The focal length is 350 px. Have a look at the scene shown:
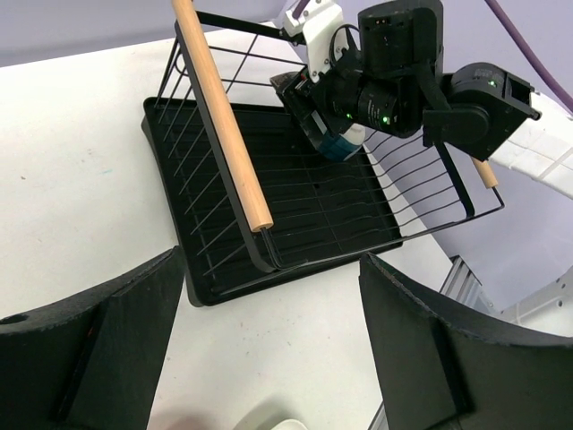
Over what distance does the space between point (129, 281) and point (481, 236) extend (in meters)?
0.82

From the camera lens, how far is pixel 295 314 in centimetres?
52.8

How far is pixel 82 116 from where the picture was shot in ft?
1.53

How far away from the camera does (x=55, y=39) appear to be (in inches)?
18.35

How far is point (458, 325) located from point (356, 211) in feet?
1.92

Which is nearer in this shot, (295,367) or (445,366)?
(445,366)

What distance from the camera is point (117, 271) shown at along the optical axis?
418mm

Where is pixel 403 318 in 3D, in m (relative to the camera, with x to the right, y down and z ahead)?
(0.032, 0.027, 0.094)

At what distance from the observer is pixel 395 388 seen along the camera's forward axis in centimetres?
10.1

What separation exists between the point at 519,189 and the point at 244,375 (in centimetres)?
61.6

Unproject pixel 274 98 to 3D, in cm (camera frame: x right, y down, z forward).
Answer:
(-2.1, -22.6, 67.0)

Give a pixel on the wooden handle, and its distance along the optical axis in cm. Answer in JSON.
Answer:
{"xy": [224, 116], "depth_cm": 28.8}

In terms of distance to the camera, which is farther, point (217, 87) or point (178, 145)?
point (178, 145)

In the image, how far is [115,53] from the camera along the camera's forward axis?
20.87 inches

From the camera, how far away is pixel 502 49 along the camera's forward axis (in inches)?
23.11

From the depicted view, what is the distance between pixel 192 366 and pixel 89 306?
0.38 metres

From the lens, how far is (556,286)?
42.6cm

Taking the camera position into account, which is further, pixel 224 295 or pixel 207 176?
pixel 207 176
